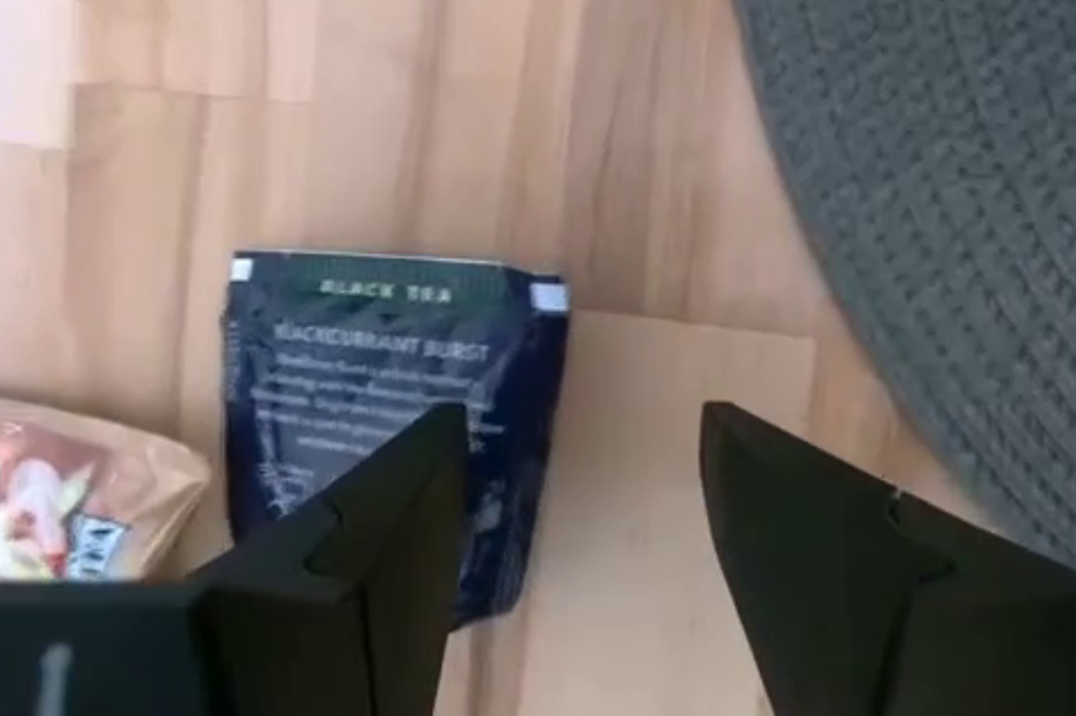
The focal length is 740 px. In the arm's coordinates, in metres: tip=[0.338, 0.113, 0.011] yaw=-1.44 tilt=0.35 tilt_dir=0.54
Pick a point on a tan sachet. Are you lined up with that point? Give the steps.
Tan sachet: pixel (1, 506)
Going straight down, the gripper lands at: (596, 415)
Offset right in the picture ~ -0.111 m
Offset up in the picture ~ -0.018 m
Picture right, in the arm's axes = (cos(yaw), sin(yaw)) = (cos(-1.44), sin(-1.44)) = (0.130, -0.991)
Picture up, in the arm's axes = (-sin(yaw), cos(yaw)) = (0.991, 0.130)
Move = offset right * picture right + offset up * picture up = -0.111 * (0.130, -0.991) + (-0.018) * (0.991, 0.130) = (-0.032, 0.108) m
Target = tip + move = (0.338, 0.113) + (-0.032, 0.108) = (0.306, 0.221) m
Distance to move = sqrt((-0.032)**2 + 0.108**2) = 0.113 m
Lined up (within 0.02 m)? 0.113 >= 0.02, so no
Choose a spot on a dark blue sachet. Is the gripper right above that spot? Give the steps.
Dark blue sachet: pixel (374, 408)
Going straight down, the gripper lands at: (596, 415)
Offset right in the picture ~ -0.035 m
Offset up in the picture ~ 0.004 m
Picture right, in the arm's axes = (cos(yaw), sin(yaw)) = (cos(-1.44), sin(-1.44)) = (0.130, -0.991)
Picture up, in the arm's axes = (-sin(yaw), cos(yaw)) = (0.991, 0.130)
Move = offset right * picture right + offset up * picture up = -0.035 * (0.130, -0.991) + 0.004 * (0.991, 0.130) = (-0.001, 0.035) m
Target = tip + move = (0.338, 0.113) + (-0.001, 0.035) = (0.337, 0.148) m
Distance to move = sqrt((-0.001)**2 + 0.035**2) = 0.035 m
Lined up (within 0.02 m)? 0.035 >= 0.02, so no
